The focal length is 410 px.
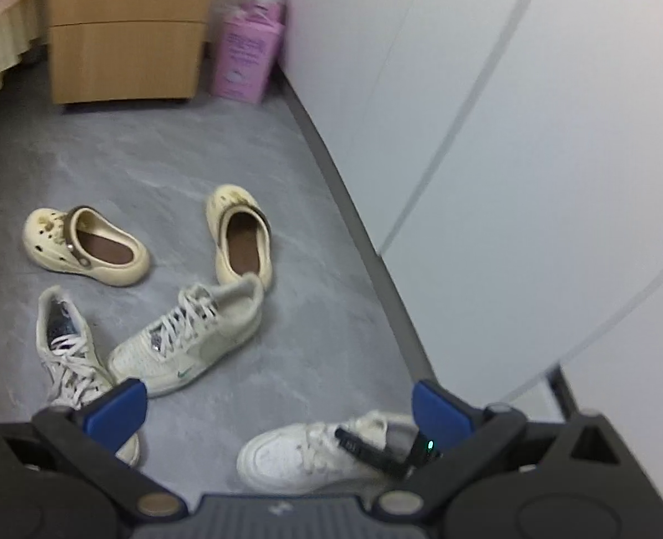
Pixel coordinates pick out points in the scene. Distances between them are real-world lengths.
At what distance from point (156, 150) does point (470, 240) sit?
0.740 m

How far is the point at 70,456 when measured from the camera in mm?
63

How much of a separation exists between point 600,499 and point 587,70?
48.8 cm

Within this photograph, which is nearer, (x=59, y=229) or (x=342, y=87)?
(x=59, y=229)

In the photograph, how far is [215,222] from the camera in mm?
761

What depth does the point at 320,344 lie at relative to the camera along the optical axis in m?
0.718

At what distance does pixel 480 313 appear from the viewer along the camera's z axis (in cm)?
57.4

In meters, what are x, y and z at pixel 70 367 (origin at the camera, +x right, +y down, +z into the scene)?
(-0.361, 0.136, 0.480)

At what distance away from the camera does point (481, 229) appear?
561 millimetres

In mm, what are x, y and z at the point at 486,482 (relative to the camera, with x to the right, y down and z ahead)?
(29, 37, 63)

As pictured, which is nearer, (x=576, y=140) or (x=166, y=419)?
(x=576, y=140)

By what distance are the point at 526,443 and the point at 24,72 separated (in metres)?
1.542

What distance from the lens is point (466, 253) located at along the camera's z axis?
0.592 meters

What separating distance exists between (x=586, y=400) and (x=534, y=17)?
0.476 meters

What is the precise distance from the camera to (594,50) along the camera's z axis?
1.162 feet

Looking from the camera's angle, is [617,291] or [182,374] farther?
[182,374]

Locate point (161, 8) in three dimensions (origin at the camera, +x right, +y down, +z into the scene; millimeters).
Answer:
(-396, -653, 806)

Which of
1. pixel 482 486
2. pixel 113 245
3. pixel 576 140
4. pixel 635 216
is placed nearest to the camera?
pixel 482 486

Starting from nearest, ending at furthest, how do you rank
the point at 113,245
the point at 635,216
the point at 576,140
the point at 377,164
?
the point at 635,216, the point at 576,140, the point at 113,245, the point at 377,164

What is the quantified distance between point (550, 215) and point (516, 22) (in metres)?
0.264

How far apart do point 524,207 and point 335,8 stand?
2.337 ft

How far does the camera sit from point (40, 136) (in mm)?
814

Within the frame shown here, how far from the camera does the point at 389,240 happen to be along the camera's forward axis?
2.545 ft
